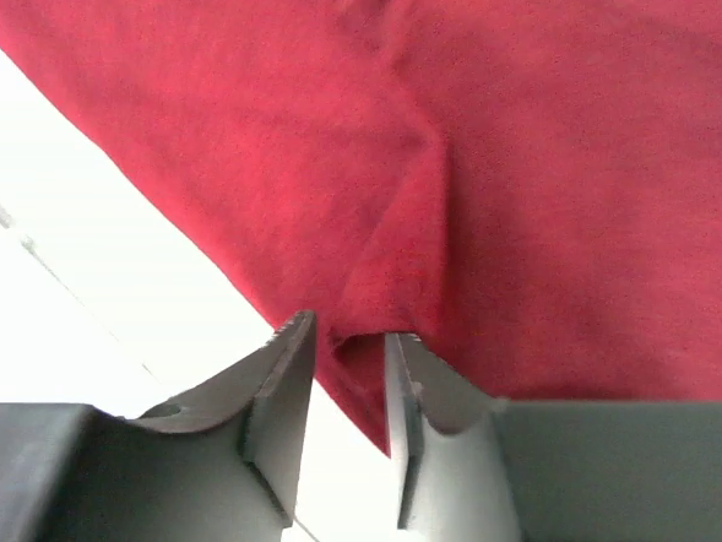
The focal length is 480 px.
Prompt: How much distance separates the camera from the spot at pixel [215, 389]?
A) 8.6cm B) 12.6cm
Response: A) 8.6cm

Prompt: How far is the spot at pixel [440, 107] from me, looking through this camera?
A) 14.5cm B) 24.3cm C) 68.3cm D) 40.7cm
Response: A) 14.5cm

Prompt: What is the distance between the camera and the spot at pixel [690, 384]?
A) 23.6cm B) 40.2cm C) 13.9cm
Response: C) 13.9cm

Prompt: how about the spot at pixel [695, 271], is it farther than 20cm from the camera
A) No B) Yes
Response: A) No

Prompt: I'd like the distance from the camera to the spot at pixel [260, 336].
A) 20.5cm B) 11.0cm
Response: A) 20.5cm

Prompt: Tell me the distance from the viewpoint to the spot at pixel [308, 525].
A) 16.4cm B) 23.1cm
Response: B) 23.1cm

Prompt: The spot at pixel [253, 58] is how far from the camera?
A) 16.5cm B) 11.0cm
Response: A) 16.5cm

